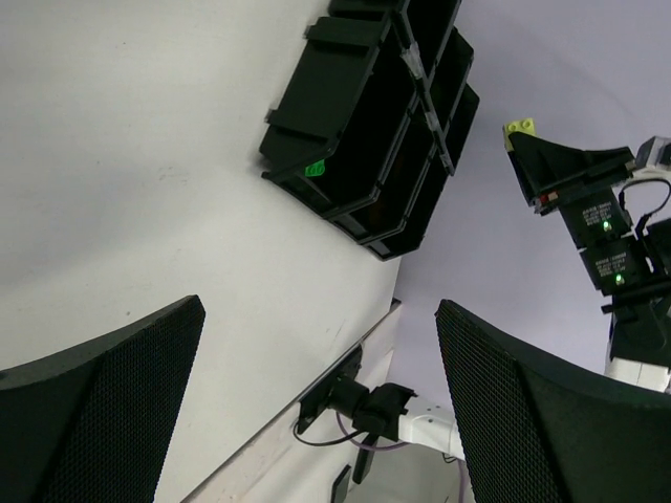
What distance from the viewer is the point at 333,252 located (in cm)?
59.0

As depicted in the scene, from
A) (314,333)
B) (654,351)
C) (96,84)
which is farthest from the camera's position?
(314,333)

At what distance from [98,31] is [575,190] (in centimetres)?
43.9

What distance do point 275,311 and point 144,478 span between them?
0.404 metres

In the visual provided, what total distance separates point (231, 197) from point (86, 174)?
13.4 cm

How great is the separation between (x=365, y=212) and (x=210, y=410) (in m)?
0.319

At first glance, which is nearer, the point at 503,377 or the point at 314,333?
the point at 503,377

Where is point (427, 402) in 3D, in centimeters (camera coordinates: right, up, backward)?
(15.2, -24.3, -66.8)

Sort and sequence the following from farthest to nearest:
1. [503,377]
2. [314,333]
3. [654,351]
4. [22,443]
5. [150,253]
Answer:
[314,333] > [654,351] > [150,253] > [503,377] > [22,443]

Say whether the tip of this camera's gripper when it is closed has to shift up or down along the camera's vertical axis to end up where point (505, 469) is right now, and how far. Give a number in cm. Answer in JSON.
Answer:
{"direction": "down", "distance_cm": 2.9}

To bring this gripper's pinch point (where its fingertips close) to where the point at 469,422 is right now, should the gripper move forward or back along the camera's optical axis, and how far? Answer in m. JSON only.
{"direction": "back", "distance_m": 0.038}

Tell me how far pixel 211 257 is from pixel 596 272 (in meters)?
0.393

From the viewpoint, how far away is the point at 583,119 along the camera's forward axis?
63.7cm

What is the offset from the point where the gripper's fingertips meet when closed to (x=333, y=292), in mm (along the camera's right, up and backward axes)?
(5, -42, -485)

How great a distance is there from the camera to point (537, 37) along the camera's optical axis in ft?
2.079

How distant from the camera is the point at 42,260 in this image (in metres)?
0.254

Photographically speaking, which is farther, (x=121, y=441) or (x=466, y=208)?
(x=466, y=208)

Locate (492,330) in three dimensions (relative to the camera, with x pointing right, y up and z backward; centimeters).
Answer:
(4.2, -2.0, -10.8)

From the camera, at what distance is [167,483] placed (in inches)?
17.21

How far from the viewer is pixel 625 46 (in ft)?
1.908

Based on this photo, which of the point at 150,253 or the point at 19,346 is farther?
the point at 150,253

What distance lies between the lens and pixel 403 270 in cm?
90.5

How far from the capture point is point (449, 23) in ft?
1.511

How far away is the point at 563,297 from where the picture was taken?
2.436 ft

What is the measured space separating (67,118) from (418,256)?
72.2cm

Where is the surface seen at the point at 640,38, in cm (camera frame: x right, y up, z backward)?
(43.0, 30.4, -57.1)

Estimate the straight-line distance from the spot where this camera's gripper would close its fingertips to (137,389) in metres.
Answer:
0.066
